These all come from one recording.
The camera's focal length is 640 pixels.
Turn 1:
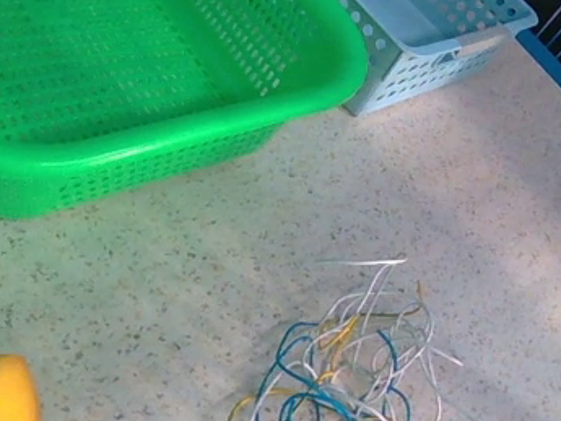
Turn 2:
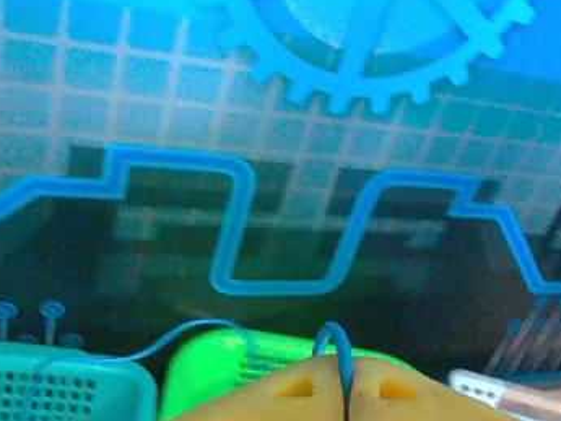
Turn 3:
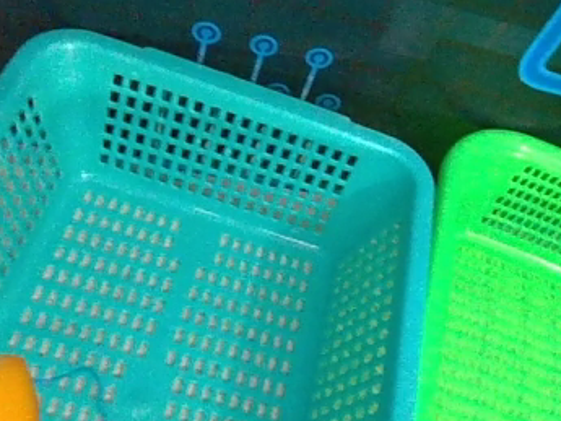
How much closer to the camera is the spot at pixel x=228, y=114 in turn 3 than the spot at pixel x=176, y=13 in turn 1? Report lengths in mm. 65mm.
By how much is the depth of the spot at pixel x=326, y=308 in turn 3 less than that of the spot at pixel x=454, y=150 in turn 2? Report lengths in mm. 110mm.
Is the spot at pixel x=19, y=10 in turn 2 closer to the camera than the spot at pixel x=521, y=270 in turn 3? Yes.
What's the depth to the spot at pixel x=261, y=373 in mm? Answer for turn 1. About 347mm.
